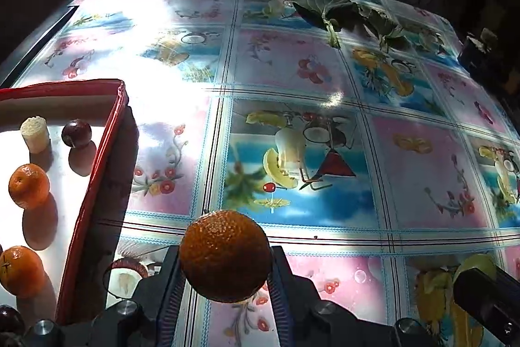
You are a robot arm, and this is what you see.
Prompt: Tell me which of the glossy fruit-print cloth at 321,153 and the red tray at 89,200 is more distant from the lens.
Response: It's the glossy fruit-print cloth.

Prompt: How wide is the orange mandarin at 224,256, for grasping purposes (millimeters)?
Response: Best guess: 36 mm.

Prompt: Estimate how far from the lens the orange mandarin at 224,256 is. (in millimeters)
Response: 100 mm.

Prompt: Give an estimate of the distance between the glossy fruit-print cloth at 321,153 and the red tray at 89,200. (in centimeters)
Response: Estimated: 19.0 cm.

